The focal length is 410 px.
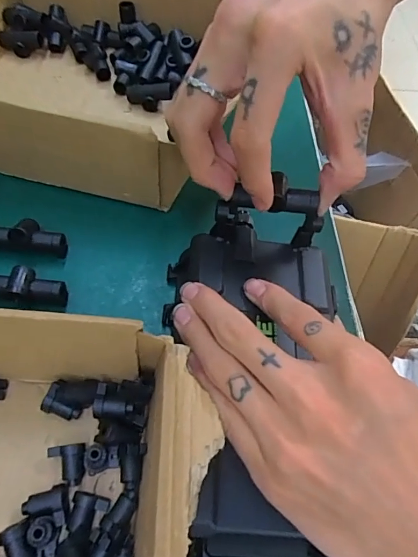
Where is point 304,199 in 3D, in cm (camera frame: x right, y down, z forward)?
(5.3, -4.4, 22.6)

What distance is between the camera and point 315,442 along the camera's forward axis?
15.8cm

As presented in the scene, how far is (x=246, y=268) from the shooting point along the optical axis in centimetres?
24.8

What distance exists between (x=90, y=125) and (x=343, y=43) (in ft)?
0.47

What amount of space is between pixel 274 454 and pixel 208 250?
126mm

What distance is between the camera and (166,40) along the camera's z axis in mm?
377

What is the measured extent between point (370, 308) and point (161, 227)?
0.34 metres

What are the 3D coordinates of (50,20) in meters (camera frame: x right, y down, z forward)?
(-0.144, -0.234, 0.369)

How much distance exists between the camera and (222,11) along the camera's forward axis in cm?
17.9

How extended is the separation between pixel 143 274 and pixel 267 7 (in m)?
0.17

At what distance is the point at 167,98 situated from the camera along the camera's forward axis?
1.141 feet

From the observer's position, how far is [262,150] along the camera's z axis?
184 millimetres

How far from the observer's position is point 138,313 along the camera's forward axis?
10.13 inches

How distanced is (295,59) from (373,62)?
4.9 centimetres

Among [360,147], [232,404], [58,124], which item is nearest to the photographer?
[232,404]

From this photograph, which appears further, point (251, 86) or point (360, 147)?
point (360, 147)

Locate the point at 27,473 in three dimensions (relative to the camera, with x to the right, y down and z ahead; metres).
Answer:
(-0.092, 0.098, 0.203)

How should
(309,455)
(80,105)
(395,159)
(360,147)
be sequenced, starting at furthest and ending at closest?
(395,159) → (80,105) → (360,147) → (309,455)

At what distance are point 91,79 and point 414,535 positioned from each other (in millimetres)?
399

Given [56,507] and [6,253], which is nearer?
[56,507]

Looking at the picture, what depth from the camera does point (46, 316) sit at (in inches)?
6.78

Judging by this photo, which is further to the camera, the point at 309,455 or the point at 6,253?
the point at 6,253

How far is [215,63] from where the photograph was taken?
0.18 metres
